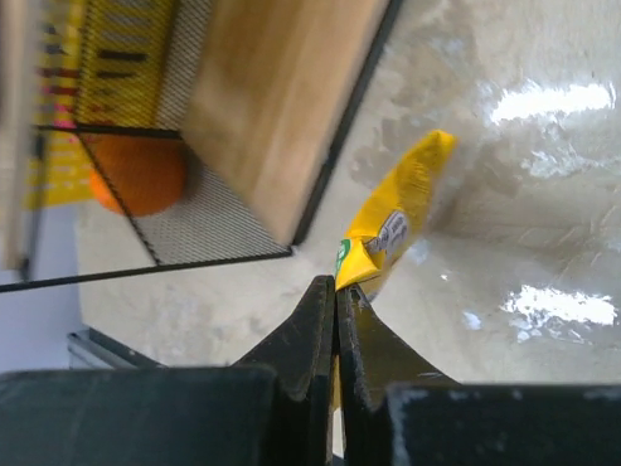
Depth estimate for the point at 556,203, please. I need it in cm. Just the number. 20.3
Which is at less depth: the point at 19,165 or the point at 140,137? point at 19,165
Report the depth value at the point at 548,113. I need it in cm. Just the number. 20.2
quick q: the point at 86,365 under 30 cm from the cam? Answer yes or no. no
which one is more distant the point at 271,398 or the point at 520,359 point at 520,359
